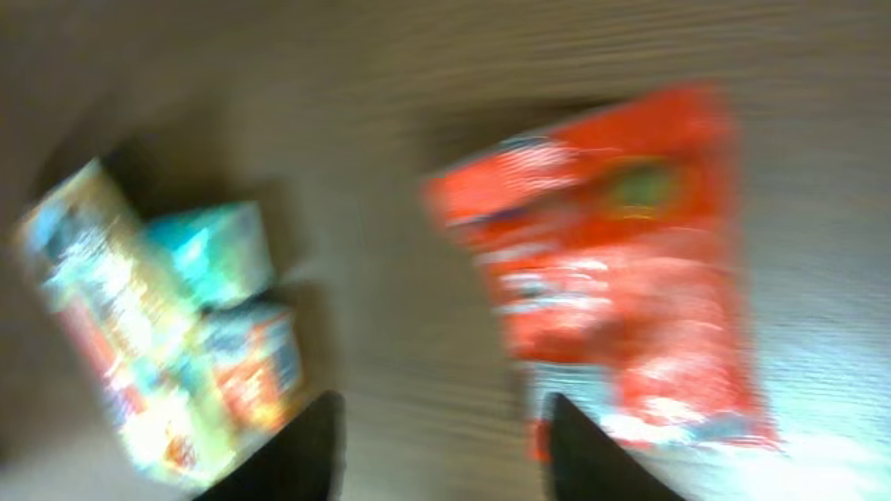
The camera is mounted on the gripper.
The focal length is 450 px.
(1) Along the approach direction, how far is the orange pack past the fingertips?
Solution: 3.8 inches
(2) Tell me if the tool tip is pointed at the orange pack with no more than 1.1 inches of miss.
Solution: no
